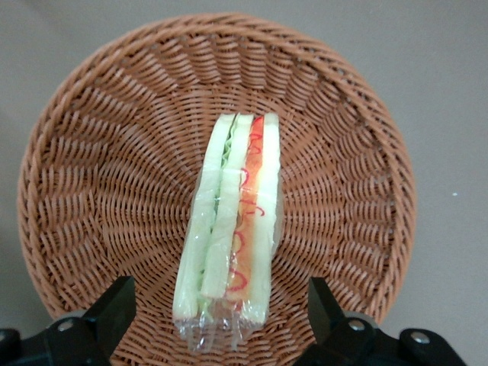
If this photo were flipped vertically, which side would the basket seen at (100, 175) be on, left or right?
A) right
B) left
B
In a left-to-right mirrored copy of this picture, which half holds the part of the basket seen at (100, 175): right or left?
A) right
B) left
A
